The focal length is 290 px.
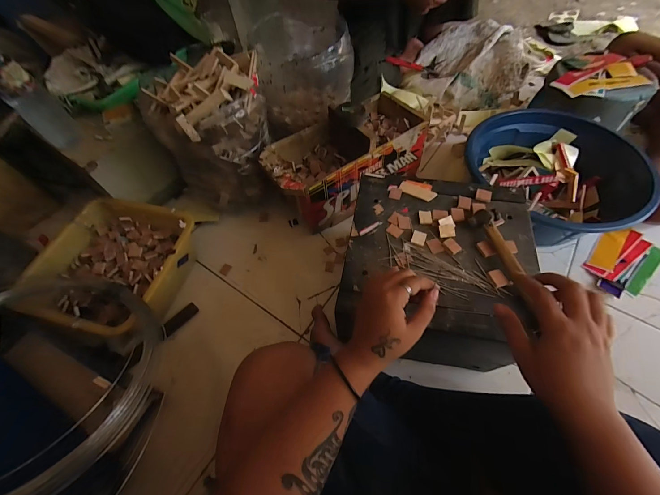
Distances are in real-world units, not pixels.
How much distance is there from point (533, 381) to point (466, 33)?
47.48 inches

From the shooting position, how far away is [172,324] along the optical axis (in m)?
0.58

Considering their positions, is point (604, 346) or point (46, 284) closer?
point (604, 346)

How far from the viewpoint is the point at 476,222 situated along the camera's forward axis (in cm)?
44.0

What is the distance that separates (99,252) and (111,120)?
0.972ft

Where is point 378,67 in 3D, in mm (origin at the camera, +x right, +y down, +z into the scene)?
(160, -600, 951)

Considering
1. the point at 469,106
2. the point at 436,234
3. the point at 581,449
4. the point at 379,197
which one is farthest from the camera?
the point at 469,106

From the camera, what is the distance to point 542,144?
0.71 metres

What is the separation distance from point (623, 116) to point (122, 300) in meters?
1.20

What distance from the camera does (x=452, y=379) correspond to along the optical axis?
0.53m

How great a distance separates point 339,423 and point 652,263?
77.7cm

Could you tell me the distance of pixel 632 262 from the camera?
24.41 inches

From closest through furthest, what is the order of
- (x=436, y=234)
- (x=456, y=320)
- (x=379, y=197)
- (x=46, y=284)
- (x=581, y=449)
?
(x=581, y=449) < (x=456, y=320) < (x=436, y=234) < (x=379, y=197) < (x=46, y=284)

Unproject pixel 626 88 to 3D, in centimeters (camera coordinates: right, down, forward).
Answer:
(71.4, -38.3, 68.7)

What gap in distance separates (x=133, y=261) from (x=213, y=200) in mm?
223

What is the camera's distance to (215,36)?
78.0 centimetres

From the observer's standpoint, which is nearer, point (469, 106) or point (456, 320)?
point (456, 320)

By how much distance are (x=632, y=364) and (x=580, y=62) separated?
72.9 cm

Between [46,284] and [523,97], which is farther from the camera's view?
[523,97]

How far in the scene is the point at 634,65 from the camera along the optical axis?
733mm

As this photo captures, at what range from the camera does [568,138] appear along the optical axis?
70.2cm

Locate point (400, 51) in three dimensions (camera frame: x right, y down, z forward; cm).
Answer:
(26.1, -73.2, 106.6)

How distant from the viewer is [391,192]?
500mm
